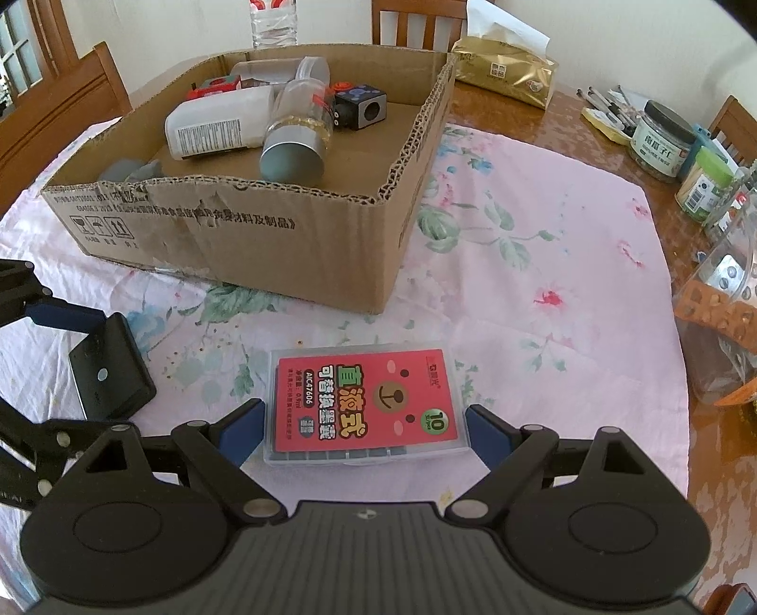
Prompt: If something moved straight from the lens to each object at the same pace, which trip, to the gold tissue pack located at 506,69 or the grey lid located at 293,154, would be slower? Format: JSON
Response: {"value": "the gold tissue pack"}

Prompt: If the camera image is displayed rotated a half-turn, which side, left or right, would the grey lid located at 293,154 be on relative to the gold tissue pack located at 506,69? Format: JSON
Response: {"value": "right"}

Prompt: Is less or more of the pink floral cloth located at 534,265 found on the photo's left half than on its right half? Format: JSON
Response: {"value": "less"}

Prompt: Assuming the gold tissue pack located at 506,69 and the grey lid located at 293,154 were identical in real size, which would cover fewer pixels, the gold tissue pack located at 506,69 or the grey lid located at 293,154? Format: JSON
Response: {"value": "the gold tissue pack"}

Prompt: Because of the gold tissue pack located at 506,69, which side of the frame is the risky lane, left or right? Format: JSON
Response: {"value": "right"}

